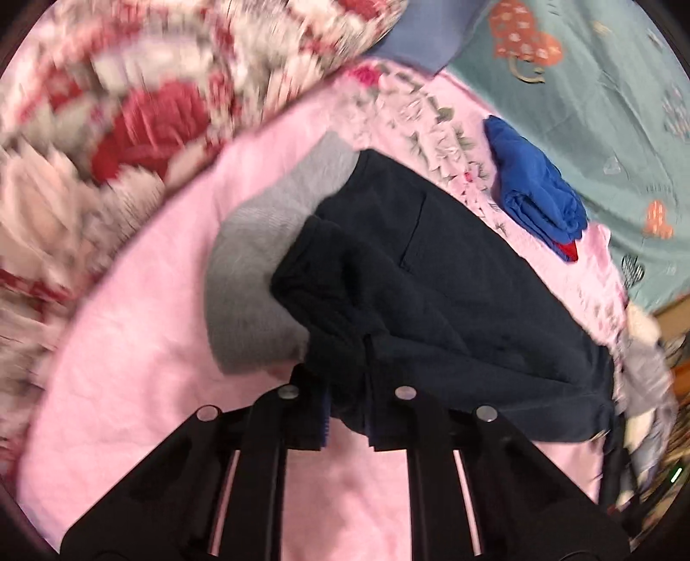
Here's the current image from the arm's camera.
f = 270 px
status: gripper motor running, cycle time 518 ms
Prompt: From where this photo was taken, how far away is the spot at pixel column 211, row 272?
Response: 0.126 metres

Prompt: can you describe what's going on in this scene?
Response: a black two-jaw gripper is working over a pink bed surface with a dark and grey piece of clothing on it. a folded blue cloth lies further back, near a pale teal fabric with orange and other printed designs. a thick floral item with red and cream roses fills the upper left.

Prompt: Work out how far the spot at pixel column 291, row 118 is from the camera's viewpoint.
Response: 0.219 metres

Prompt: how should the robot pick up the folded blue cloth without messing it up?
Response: grip it gently through all its layers and lift slowly so it doesn't unfold.

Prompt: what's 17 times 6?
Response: 17 times 6 is 102.

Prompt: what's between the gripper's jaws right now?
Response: the gripper seems to be pinching or touching a bunched-up part of the dark garment.

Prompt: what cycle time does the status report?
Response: the reported cycle time is 518 ms.

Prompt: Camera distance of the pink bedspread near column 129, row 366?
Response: 0.107 metres

